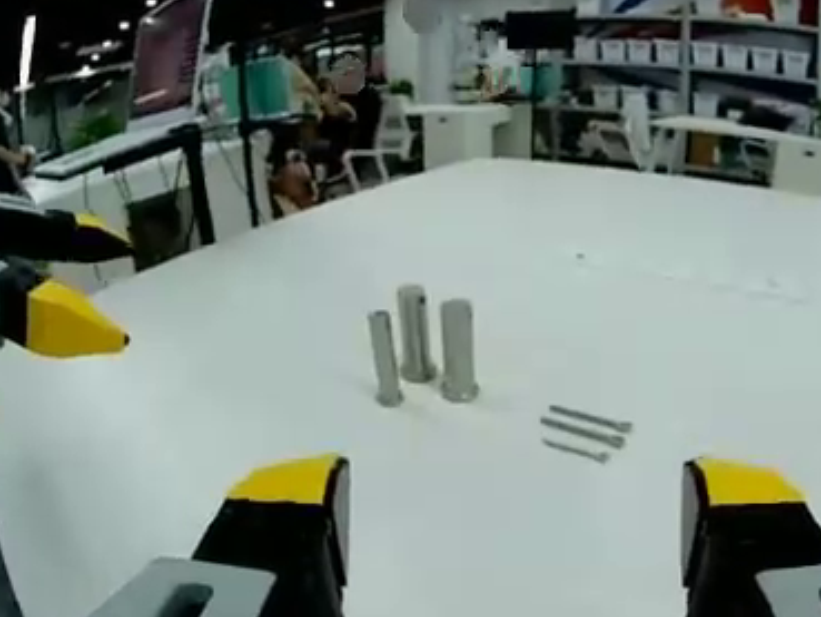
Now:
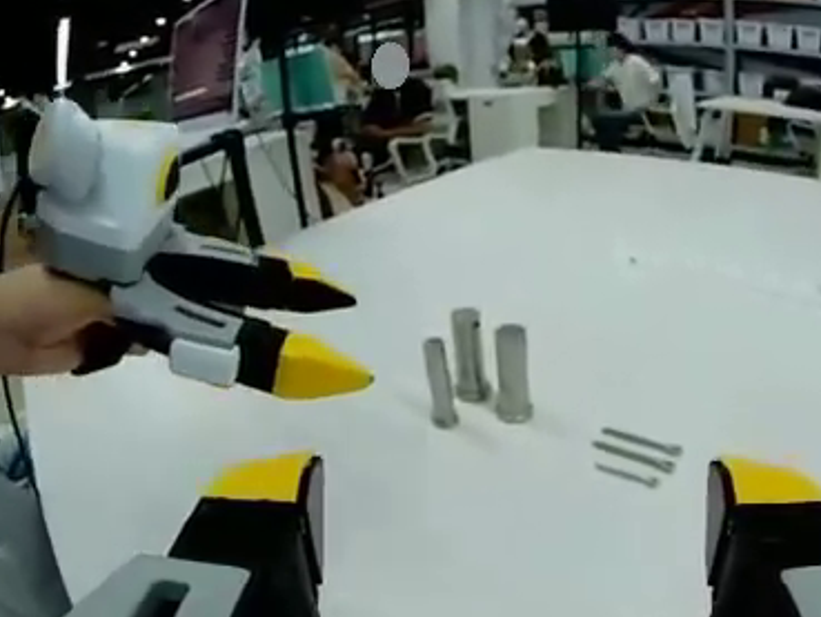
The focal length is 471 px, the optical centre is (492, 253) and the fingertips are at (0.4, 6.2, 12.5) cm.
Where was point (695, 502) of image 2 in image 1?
[655, 485]
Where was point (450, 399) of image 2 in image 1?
[395, 379]
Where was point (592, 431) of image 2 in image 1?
[540, 408]
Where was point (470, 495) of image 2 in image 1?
[416, 470]
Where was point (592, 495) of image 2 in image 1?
[542, 471]
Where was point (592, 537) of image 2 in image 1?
[542, 511]
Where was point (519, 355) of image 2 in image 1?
[465, 334]
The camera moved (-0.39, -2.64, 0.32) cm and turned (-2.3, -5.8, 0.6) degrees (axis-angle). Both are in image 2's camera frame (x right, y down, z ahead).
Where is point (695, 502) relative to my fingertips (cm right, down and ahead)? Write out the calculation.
Match in image 1: (655, 485)
Lens distortion: too large to triangulate
Depth ≈ 21.3 cm
Right of the camera ≈ 11.0 cm
Down from the camera ≈ 13.5 cm
Offset = (right, down, depth) - fingertips = (11.0, 13.5, 21.3) - (0.4, 6.2, 12.5) = (10.6, 7.3, 8.8) cm
Between the fingers? no
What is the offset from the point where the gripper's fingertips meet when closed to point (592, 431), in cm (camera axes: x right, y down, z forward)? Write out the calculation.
Match in image 1: (540, 408)
Lens distortion: too large to triangulate
Depth ≈ 27.8 cm
Right of the camera ≈ 6.4 cm
Down from the camera ≈ 11.2 cm
Offset = (right, down, depth) - fingertips = (6.4, 11.2, 27.8) - (0.4, 6.2, 12.5) = (6.0, 5.0, 15.3) cm
Between the fingers? no
